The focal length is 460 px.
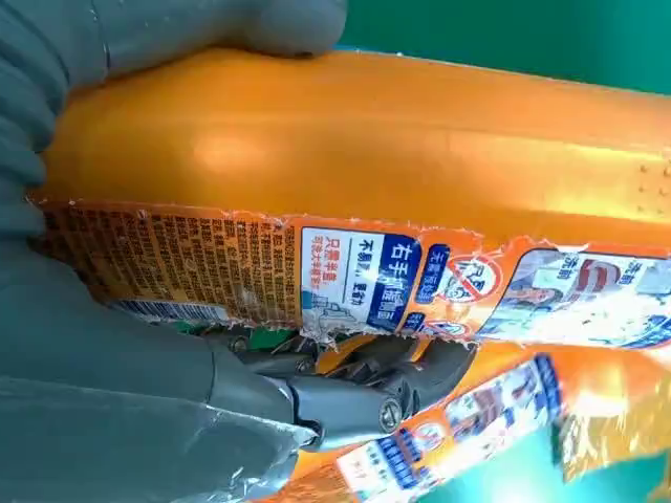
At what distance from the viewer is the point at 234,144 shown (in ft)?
0.282

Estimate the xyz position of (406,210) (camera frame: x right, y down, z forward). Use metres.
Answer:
(0.014, -0.008, 0.090)

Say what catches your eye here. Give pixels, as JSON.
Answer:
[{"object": "bottle", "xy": [434, 200]}]

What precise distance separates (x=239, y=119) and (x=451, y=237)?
0.047m

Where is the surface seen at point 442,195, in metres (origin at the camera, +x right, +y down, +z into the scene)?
(0.021, -0.011, 0.089)

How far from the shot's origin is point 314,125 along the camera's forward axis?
85 millimetres

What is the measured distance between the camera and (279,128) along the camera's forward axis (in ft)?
0.281

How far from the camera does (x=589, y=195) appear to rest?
0.089 m

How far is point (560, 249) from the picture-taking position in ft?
0.302

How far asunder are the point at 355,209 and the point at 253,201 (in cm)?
2.0

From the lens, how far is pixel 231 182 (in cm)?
8.8

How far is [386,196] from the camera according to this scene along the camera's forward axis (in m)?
0.089

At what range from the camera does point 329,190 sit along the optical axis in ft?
0.290
